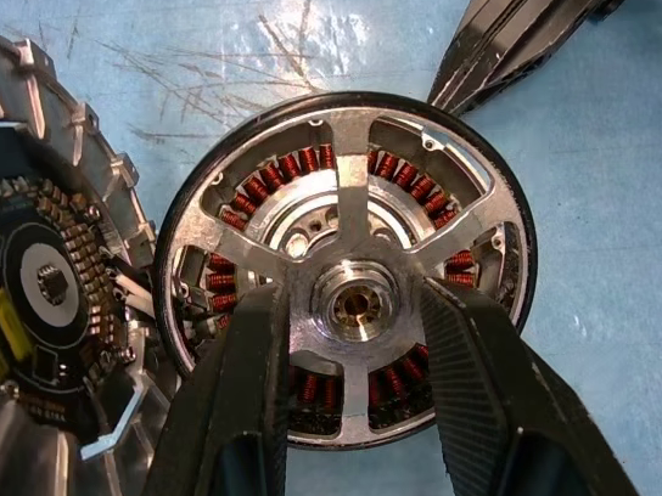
[INFO] more distant of pixel 37,209 / pixel 17,454: Pixel 37,209.
[INFO] more distant of pixel 484,46 / the lid near 21,286: Pixel 484,46.
[INFO] distance the lid near 21,286 to pixel 344,398: 70 millimeters.
[INFO] measured depth of the spoked rotor near 343,187: 102 millimeters.
[INFO] pixel 41,230 distance to camera: 91 millimeters.
[INFO] lens-to-pixel 206,186 distance: 101 millimeters.
[INFO] pixel 383,309 depth value: 104 millimeters.
